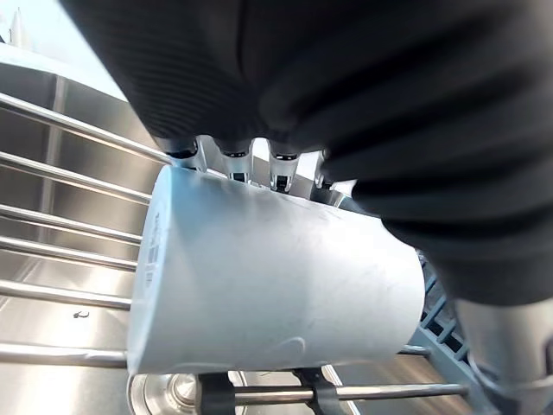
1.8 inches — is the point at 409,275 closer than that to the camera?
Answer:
No
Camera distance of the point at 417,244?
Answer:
2.7 inches
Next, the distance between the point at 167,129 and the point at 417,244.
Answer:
3.3 inches
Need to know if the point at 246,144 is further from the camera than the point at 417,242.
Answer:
Yes
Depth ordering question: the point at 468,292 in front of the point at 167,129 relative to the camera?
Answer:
Yes
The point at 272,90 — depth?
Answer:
2.6 inches
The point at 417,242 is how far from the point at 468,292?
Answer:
0.7 inches
